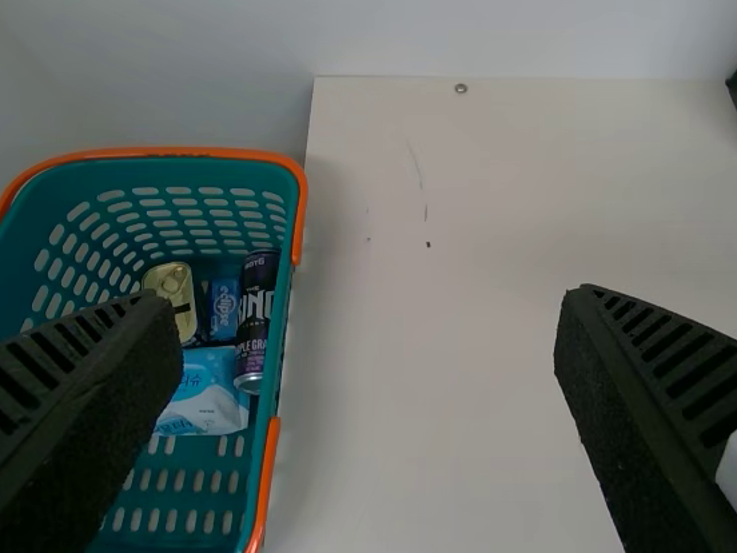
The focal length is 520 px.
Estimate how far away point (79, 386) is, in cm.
8.3
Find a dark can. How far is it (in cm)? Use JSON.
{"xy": [261, 265], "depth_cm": 58.8}
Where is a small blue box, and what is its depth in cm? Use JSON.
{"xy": [222, 287], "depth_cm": 61.4}
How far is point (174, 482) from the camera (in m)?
0.532
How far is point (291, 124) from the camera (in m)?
0.673
